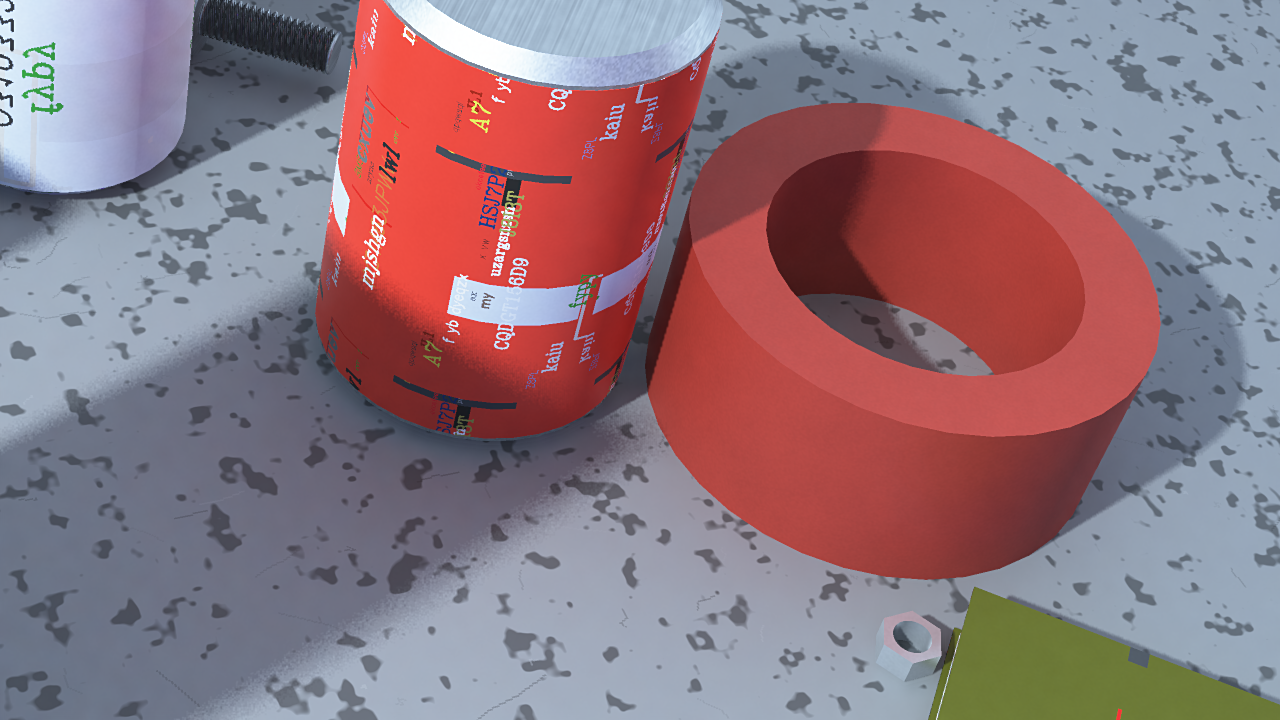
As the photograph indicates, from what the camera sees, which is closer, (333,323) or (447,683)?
(447,683)

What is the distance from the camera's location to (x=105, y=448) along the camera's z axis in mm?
477

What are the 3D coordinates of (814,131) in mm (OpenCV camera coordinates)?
(42, -55, 530)

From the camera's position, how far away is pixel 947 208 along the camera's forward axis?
1.776 ft

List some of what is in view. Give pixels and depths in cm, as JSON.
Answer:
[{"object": "nut", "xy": [912, 634], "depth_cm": 48.3}]

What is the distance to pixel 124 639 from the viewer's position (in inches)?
17.41

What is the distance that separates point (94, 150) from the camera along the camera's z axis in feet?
1.694

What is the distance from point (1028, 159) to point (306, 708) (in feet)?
0.738

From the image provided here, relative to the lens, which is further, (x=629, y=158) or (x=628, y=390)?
(x=628, y=390)

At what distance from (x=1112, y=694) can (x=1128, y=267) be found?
10.7 centimetres

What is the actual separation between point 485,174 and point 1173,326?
22.5cm

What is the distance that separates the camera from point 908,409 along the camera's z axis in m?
0.467

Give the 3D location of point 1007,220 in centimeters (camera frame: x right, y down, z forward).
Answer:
(8.9, -3.4, 53.4)

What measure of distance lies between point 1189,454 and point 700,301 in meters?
0.143

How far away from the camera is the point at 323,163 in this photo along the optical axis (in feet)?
1.831

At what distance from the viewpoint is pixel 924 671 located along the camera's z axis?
47.7cm

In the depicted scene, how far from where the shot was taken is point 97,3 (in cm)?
48.7

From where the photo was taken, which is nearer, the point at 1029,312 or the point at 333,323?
the point at 333,323
